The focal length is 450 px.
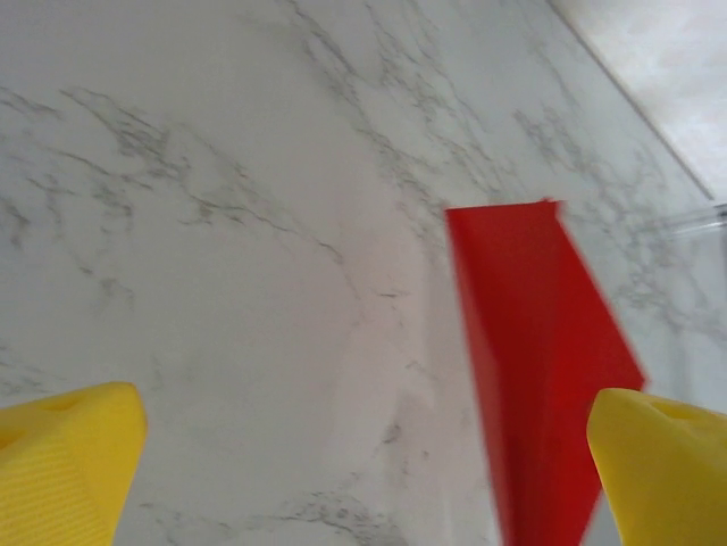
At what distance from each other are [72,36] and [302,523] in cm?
21.4

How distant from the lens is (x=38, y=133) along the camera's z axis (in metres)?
0.154

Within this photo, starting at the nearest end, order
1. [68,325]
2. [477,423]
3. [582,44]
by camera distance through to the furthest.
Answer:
[68,325] < [477,423] < [582,44]

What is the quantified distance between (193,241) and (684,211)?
26.19 inches

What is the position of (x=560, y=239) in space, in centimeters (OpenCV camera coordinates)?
(8.9, -1.4, 20.0)

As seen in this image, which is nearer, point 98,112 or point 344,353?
point 98,112

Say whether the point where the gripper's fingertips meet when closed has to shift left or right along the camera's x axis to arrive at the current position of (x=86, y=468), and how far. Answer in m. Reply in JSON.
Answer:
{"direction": "left", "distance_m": 0.049}

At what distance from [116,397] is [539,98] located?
410 mm

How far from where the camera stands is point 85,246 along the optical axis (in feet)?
0.514

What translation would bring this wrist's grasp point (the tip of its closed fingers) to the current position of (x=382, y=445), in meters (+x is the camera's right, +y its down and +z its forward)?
(0.009, 0.057, 0.125)

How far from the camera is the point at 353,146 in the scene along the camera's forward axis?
0.803ft

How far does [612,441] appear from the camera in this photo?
85 mm

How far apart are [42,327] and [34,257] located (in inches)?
0.92

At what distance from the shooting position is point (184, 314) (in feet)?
0.569

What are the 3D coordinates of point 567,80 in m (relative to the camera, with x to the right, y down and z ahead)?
(0.204, -0.189, 0.438)

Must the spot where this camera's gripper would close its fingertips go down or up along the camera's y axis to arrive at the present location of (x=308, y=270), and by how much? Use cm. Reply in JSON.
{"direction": "up", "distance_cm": 3.0}

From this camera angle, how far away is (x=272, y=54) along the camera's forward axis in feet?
0.728

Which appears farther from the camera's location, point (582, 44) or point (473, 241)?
point (582, 44)

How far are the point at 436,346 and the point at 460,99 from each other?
17.9 cm

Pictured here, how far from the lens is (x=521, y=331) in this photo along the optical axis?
18.5cm

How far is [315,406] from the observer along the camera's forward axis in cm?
20.2

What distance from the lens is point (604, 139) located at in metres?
0.469

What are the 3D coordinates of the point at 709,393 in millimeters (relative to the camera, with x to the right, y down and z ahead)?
(420, 147, 532)

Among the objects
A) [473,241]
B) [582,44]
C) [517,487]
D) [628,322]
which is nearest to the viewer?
[517,487]

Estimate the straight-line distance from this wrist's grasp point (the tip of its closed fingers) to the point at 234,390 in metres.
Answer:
0.102

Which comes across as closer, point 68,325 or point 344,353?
point 68,325

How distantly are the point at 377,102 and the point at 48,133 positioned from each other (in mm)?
169
